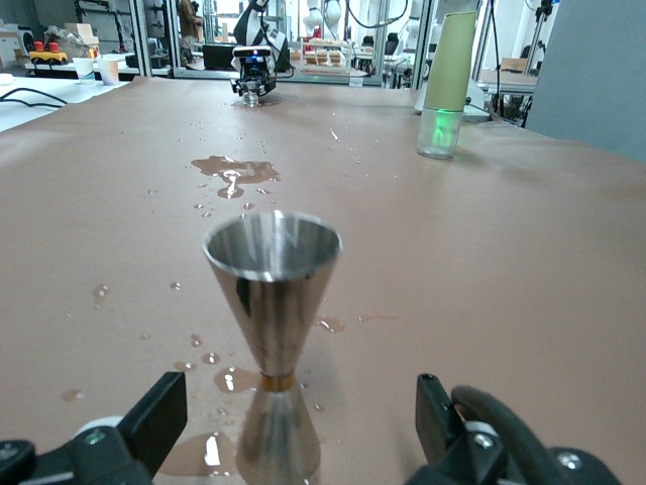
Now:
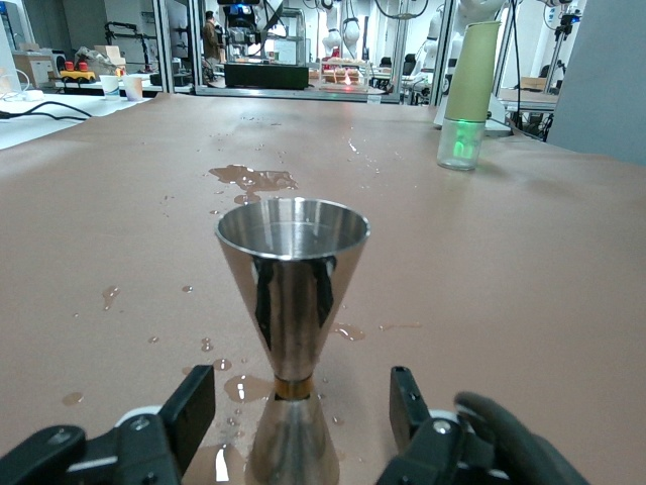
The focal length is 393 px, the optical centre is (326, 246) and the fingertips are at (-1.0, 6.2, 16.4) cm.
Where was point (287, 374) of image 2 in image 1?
[271, 371]
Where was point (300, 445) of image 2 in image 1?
[284, 432]
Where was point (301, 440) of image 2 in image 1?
[285, 427]
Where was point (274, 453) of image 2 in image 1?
[261, 439]
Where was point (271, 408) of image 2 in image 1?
[257, 400]
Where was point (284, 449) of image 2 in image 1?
[270, 436]
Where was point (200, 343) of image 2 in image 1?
[190, 338]
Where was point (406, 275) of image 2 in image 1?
[384, 267]
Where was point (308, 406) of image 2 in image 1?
[291, 398]
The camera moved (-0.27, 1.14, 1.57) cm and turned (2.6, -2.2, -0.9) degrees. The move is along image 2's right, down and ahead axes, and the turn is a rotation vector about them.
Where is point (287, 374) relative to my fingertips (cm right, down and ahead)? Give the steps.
In image 1: (271, 371)
Lens distortion: small
Without the rotation = (271, 371) rotated by (-2.6, 2.2, 0.9) degrees = (283, 390)
Shift in y = 390 - 374 = 16 px
Pixels from centre = 390 - 246 = 144 px
Depth = (focal length * move down - pixels from centre * move ahead) / shift = (393 * 1.14 - 144 * 1.57) / 16 = (448.02 - 226.08) / 16 = 221.94 / 16 = 13.9 cm
Right of the camera = (x - centre x) * depth / focal length = (287 - 326) * 13.9 / 393 = -1.4 cm
Down from the camera = (y - centre y) * depth / focal length = (374 - 246) * 13.9 / 393 = 4.5 cm
Offset = (right, down, depth) - fingertips = (-1.4, 4.5, 13.9) - (-1.0, 6.2, 16.4) = (-0.4, -1.7, -2.5) cm
Between the fingers? no
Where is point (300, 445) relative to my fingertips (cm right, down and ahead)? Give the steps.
In image 1: (284, 432)
Lens distortion: small
Without the rotation = (284, 432) rotated by (-2.6, 2.2, 0.9) degrees = (295, 453)
Shift in y = 453 - 445 = 8 px, too small to triangulate
Depth by eye: about 15.6 cm
Right of the camera = (x - centre x) * depth / focal length = (300 - 326) * 15.6 / 393 = -1.0 cm
Down from the camera = (y - centre y) * depth / focal length = (445 - 246) * 15.6 / 393 = 7.9 cm
Offset = (right, down, depth) - fingertips = (-1.0, 7.9, 15.6) - (-1.0, 6.2, 16.4) = (0.0, 1.7, -0.8) cm
Between the fingers? maybe
